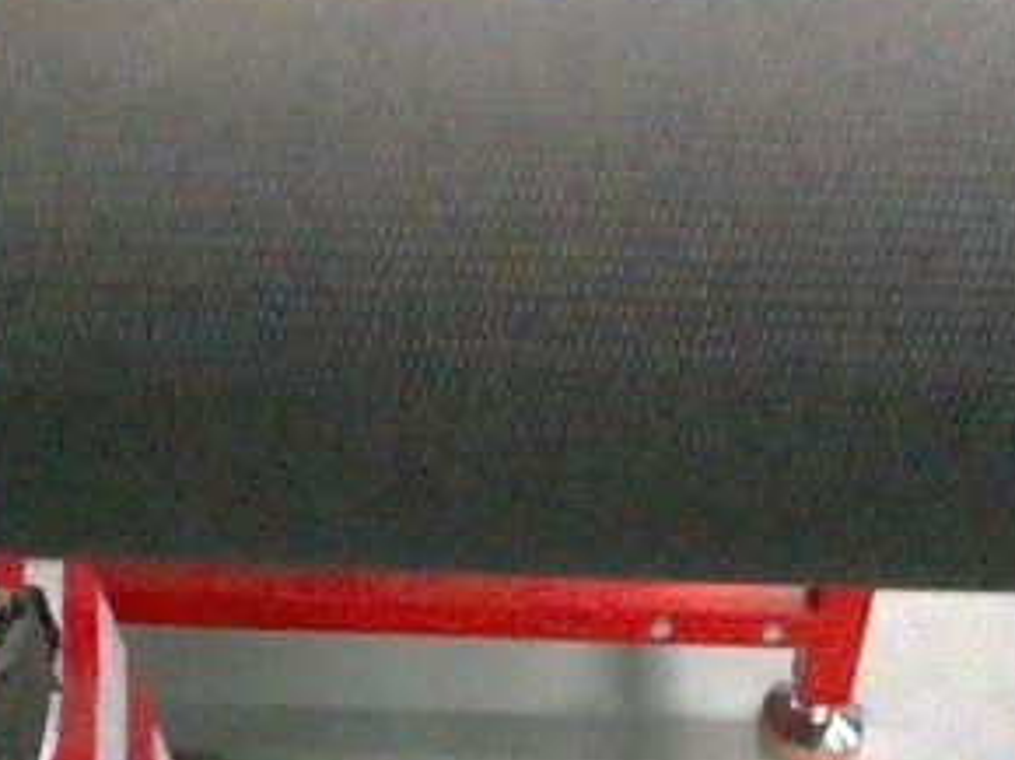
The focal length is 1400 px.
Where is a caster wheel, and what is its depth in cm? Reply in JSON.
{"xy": [799, 737], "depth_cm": 108.5}
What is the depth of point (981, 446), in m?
0.178
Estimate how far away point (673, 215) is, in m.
0.180
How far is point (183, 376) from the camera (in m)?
0.179
